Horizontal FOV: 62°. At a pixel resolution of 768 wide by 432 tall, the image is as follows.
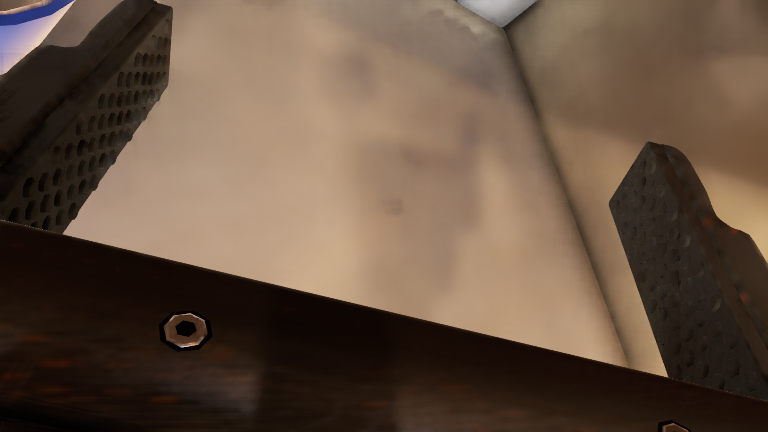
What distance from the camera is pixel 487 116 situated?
0.45 m

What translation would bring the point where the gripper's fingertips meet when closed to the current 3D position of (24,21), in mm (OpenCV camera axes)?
(-92, -22, 4)

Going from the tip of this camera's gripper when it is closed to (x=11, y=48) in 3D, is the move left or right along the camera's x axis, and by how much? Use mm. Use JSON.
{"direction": "left", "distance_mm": 101}

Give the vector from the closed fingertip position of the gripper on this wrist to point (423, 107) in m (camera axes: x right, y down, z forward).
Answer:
(0.018, -0.042, 0.241)

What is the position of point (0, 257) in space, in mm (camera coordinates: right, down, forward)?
(-36, 4, 60)

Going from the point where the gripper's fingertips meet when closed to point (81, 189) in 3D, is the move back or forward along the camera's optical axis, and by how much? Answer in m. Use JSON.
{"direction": "back", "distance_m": 0.041}

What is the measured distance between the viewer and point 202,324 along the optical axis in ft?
0.20

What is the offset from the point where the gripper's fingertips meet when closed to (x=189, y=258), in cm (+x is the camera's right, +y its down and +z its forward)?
(-7.6, 4.0, 8.1)

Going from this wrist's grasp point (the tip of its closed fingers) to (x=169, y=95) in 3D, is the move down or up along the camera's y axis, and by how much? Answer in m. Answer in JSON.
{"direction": "up", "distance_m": 0.025}

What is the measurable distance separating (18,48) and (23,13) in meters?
0.02

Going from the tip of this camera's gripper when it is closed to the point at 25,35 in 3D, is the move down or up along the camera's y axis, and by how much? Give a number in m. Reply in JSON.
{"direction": "up", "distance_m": 0.021}

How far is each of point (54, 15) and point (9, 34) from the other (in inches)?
0.52

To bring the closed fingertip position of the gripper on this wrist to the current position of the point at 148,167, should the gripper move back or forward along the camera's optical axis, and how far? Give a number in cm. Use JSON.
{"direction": "forward", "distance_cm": 8.7}

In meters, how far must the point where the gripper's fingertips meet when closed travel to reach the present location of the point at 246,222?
0.13

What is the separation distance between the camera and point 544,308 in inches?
15.06

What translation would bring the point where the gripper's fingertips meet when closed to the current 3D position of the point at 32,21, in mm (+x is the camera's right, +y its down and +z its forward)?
(-92, -23, 6)

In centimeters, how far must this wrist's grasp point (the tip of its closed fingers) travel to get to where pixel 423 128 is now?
23.3

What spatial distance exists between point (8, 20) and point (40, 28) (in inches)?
0.52

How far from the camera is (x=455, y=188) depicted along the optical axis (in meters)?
0.38

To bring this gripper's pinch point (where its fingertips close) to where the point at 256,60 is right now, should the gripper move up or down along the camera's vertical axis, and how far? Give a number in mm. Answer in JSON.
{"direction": "up", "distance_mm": 50}
